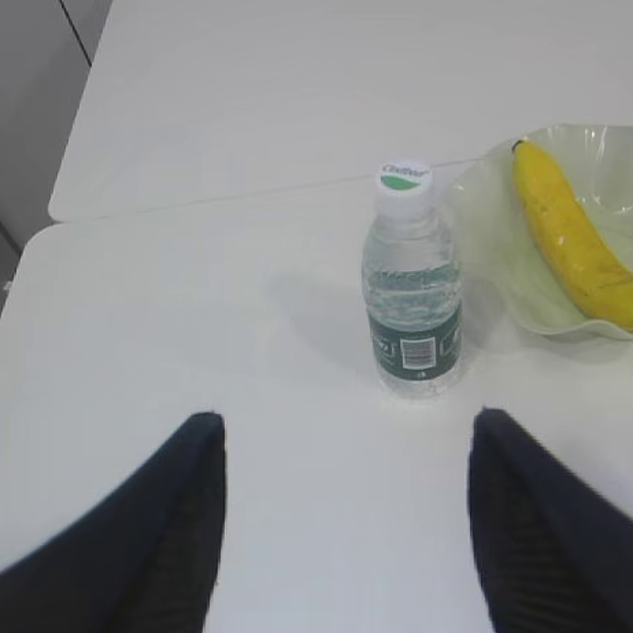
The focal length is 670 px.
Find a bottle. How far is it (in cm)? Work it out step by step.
Location: (410, 259)
Edges: (364, 283), (458, 273)
Size in the image = sqrt((458 - 364)**2 + (283 - 273)**2) = 95 px
Physical size ~ 5.4 cm
Depth = focal length * physical size / size in the image = 670 * 5.4 / 95 = 38.1 cm
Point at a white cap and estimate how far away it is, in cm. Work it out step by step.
Location: (404, 181)
Edges: (404, 159), (404, 219)
Size in the image = 219 - 159 = 60 px
Physical size ~ 3.0 cm
Depth = focal length * physical size / size in the image = 670 * 3.0 / 60 = 33.5 cm
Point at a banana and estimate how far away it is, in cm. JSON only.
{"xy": [599, 284], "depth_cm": 45.0}
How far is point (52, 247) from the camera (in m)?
0.611
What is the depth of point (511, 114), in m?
0.637
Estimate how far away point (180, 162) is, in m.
0.664
